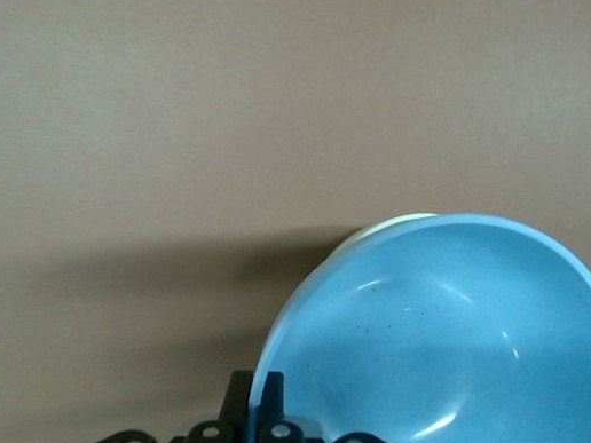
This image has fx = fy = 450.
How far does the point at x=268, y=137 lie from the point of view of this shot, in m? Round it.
0.28 m.

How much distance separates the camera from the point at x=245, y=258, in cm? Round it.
29 cm.

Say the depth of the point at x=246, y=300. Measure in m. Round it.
0.29 m.

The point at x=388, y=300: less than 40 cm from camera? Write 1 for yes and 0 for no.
1

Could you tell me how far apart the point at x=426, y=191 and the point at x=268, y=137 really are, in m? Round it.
0.12 m.

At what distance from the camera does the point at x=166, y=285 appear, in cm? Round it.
28 cm.

